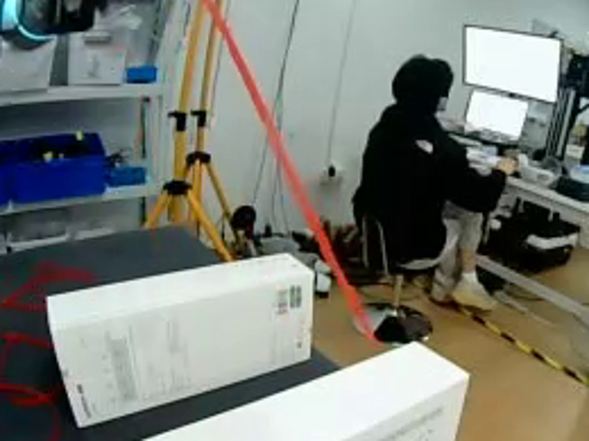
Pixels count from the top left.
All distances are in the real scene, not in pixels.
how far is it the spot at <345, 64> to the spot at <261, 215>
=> approx. 1.08 m
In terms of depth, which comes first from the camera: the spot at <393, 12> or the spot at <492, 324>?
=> the spot at <492, 324>
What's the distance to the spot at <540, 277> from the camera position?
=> approx. 2.85 m
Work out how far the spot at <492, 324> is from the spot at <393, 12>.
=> approx. 2.16 m
